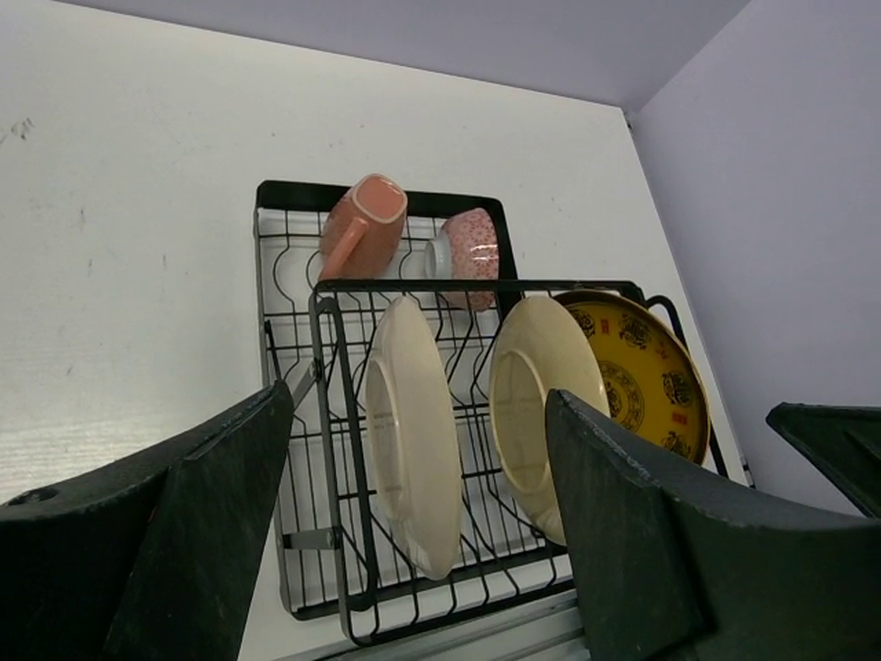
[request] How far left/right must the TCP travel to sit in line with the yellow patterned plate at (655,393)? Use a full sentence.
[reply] For the fingers to line up with the yellow patterned plate, the hand should shift 0.138 m right.
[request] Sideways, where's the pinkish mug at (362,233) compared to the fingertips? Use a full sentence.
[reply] Compared with the fingertips, the pinkish mug at (362,233) sits off to the side by 0.070 m left.
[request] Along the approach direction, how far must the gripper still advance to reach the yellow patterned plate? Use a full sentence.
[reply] The approach-axis offset between the TCP and the yellow patterned plate is 0.103 m.
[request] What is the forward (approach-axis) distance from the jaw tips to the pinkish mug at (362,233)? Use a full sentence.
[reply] The forward offset of the pinkish mug at (362,233) from the gripper's fingertips along the tool axis is 0.316 m.
